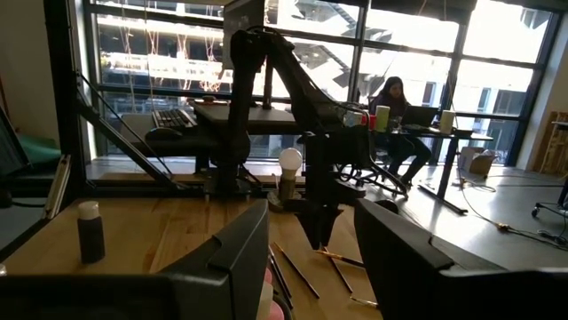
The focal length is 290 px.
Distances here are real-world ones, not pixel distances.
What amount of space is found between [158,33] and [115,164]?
1592 mm

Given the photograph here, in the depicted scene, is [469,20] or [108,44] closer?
[108,44]

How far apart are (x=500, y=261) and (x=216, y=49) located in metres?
3.529

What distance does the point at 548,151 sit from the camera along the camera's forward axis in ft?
15.003

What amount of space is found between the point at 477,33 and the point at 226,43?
4.039 meters

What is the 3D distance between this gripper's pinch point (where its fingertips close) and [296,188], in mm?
736

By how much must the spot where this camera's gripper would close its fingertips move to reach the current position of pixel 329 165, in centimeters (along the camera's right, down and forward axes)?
(6.1, -0.8, 41.8)

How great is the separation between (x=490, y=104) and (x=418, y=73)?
4.762ft

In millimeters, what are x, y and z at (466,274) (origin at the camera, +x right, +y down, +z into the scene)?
(34, 22, 55)

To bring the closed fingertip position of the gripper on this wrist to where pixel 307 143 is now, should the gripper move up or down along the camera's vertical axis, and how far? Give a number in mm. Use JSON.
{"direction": "up", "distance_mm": 49}

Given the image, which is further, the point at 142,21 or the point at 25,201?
the point at 142,21

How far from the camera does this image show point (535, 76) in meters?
4.427

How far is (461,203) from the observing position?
3.183 metres

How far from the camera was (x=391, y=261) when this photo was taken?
0.251 feet

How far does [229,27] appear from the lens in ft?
4.691

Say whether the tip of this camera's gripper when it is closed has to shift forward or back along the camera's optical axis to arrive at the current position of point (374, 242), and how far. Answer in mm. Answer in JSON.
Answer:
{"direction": "back", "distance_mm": 21}

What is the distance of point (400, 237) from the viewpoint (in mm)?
73

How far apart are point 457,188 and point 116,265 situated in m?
3.965

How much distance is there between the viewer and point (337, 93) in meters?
3.801

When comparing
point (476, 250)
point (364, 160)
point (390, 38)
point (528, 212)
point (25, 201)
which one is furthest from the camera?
point (390, 38)

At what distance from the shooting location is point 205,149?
108.7 cm

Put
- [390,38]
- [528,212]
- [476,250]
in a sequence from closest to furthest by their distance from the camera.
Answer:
1. [476,250]
2. [528,212]
3. [390,38]

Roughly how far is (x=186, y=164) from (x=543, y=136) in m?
5.608

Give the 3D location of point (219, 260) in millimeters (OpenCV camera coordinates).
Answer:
(-15, 22, 62)

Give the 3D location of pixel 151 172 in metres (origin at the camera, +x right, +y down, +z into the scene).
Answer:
(-0.347, 0.032, 0.715)

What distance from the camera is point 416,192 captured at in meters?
3.422

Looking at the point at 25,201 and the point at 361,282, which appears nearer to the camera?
the point at 361,282
